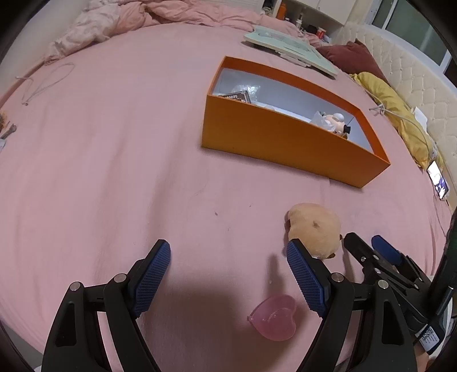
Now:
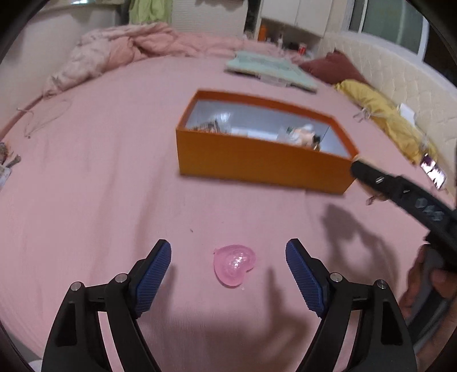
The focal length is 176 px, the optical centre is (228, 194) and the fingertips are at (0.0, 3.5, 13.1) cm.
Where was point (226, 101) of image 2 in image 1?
[253, 73]
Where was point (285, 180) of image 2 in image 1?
[314, 166]
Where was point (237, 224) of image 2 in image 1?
[264, 209]
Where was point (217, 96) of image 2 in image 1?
[244, 66]
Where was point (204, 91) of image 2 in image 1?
[233, 58]
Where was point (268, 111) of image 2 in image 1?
[296, 91]
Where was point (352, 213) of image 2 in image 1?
[370, 208]
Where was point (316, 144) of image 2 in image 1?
[346, 134]
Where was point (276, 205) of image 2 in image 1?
[303, 191]
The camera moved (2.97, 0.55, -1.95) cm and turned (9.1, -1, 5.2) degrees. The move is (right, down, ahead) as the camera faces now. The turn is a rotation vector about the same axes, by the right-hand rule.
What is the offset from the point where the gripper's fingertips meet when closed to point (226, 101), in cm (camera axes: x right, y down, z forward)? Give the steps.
Match in image 1: (253, 73)
Lens distortion: too large to triangulate
Depth by eye ≈ 25.0 cm
Right of the camera ≈ -0.3 cm
Down from the camera ≈ -14.6 cm
From the fingertips = (right, down, depth) - fingertips = (-0.3, -14.6, 25.0) - (0.0, 3.5, 13.1) = (-0.3, -18.1, 11.9) cm
Between the fingers? no
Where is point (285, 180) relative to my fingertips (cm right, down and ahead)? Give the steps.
Match in image 1: (314, 166)
Lens distortion: too large to triangulate
Depth by eye ≈ 20.7 cm
Right of the camera ≈ 7.0 cm
Down from the camera ≈ -1.7 cm
From the fingertips = (right, down, depth) - fingertips = (7.0, -1.7, 20.7) - (0.0, 3.5, 13.1) = (7.0, -5.2, 7.6) cm
Between the fingers? no
